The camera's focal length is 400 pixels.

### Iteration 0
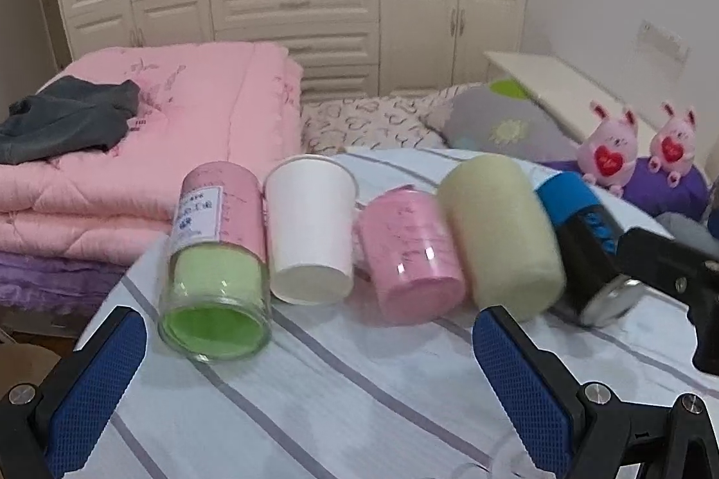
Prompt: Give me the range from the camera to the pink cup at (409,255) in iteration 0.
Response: 8.9in


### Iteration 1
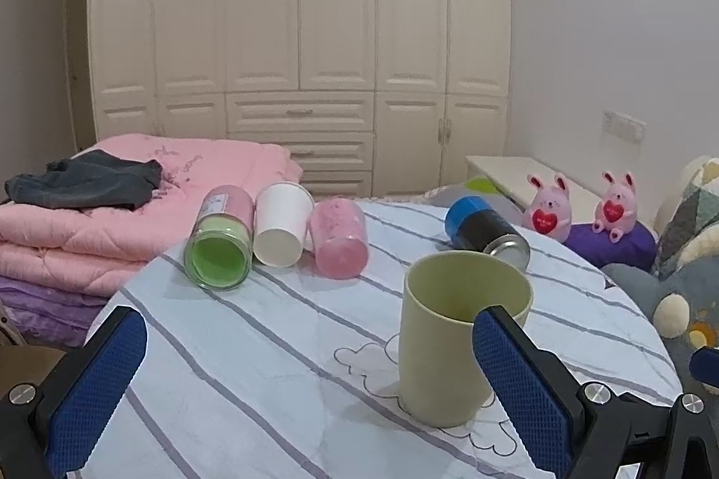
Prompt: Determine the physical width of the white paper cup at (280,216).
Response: 2.3in

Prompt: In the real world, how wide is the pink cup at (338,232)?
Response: 2.2in

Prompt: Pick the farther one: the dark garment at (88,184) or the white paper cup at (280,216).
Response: the dark garment

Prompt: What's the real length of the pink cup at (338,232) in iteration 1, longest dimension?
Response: 3.4in

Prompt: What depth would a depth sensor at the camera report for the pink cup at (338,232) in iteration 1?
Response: 15.4in

